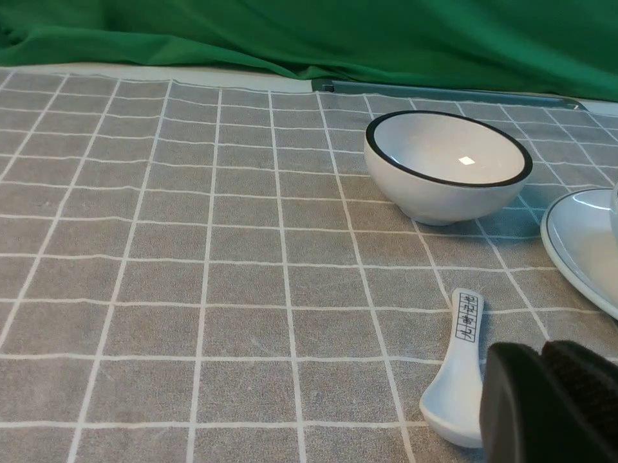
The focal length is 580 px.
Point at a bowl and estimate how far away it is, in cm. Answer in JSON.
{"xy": [450, 168], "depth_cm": 42.6}
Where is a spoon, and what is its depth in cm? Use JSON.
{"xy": [450, 400], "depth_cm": 27.1}
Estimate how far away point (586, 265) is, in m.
0.377
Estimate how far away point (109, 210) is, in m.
0.377
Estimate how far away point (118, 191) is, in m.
0.395
